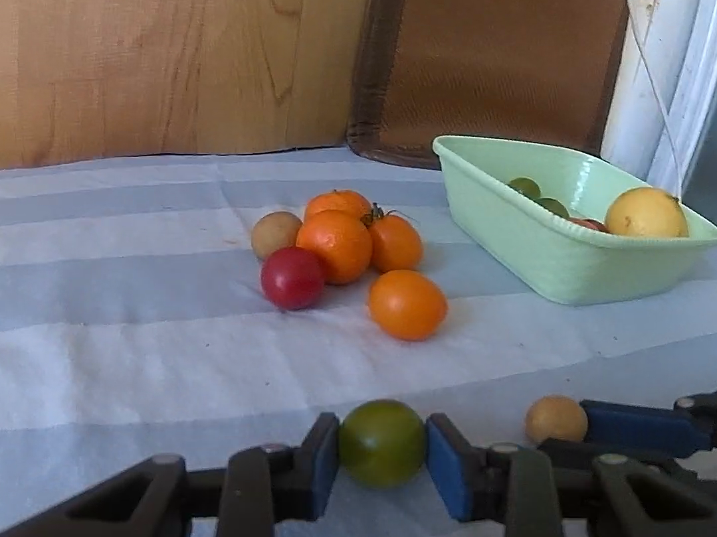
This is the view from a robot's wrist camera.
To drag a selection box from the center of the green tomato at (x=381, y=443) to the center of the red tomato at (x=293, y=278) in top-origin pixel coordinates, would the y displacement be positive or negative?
negative
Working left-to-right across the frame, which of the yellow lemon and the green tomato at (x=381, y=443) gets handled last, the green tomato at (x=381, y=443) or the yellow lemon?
the yellow lemon
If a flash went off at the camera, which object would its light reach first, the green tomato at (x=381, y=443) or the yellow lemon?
the green tomato
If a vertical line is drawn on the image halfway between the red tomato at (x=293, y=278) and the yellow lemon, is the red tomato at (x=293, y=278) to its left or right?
left
